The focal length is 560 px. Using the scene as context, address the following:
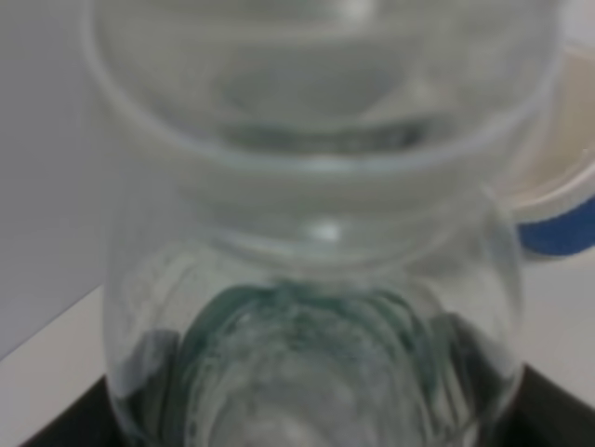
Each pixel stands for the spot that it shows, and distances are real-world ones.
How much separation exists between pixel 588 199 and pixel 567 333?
0.059 metres

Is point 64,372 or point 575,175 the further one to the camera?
point 64,372

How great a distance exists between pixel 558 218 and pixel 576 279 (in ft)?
0.095

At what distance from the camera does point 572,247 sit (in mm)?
246

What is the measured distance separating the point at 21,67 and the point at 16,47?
11 mm

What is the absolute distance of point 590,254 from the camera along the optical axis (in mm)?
241

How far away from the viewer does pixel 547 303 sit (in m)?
0.244

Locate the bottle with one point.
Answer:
(311, 280)

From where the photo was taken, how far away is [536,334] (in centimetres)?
24.1

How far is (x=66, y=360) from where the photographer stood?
45.7 cm

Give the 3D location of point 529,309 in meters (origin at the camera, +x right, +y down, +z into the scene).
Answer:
(0.101, 0.039, 0.247)

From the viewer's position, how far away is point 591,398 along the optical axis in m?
0.218

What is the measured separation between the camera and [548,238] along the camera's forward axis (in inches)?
9.97

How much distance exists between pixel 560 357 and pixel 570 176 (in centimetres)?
7.9

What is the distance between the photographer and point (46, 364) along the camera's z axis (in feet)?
1.555

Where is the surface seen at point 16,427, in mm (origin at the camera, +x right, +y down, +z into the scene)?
(-228, 169, 465)
